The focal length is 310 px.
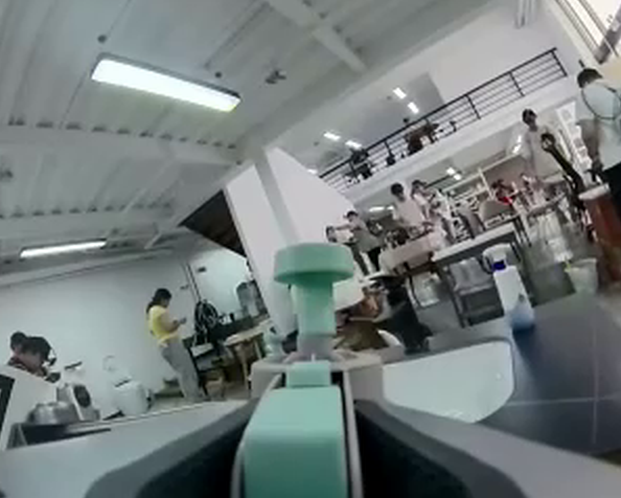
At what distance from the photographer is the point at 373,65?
275.3 cm

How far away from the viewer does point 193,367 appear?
159.51 inches

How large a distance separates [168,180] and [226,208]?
1.047 meters

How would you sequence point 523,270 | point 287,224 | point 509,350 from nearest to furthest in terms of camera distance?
1. point 509,350
2. point 523,270
3. point 287,224

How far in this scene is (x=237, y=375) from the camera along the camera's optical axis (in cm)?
432.4

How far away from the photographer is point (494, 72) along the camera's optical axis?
16.002 ft

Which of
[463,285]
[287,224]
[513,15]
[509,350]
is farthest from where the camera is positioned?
[513,15]

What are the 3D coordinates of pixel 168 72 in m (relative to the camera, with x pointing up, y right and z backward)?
(1.164, -0.936, -1.805)

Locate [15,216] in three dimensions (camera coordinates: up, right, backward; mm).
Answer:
(377, -3520, -2928)

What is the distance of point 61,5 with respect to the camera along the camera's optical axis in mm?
1208

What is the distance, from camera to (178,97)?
6.711 ft

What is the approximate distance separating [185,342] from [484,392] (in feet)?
14.440

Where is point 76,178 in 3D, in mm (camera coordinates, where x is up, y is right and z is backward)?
(757, -2544, -2911)

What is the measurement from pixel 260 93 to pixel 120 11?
1621mm

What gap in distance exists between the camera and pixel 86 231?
381.6 cm

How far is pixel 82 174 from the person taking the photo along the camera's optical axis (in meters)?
2.906

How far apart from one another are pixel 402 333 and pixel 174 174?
3.878 metres

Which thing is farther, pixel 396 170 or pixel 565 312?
pixel 396 170

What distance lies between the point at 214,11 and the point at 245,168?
221.3 cm

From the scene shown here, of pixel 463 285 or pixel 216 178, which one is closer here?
pixel 463 285

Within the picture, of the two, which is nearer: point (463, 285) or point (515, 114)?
point (463, 285)

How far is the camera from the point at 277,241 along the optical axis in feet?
14.698

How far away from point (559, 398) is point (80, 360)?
18.922 feet
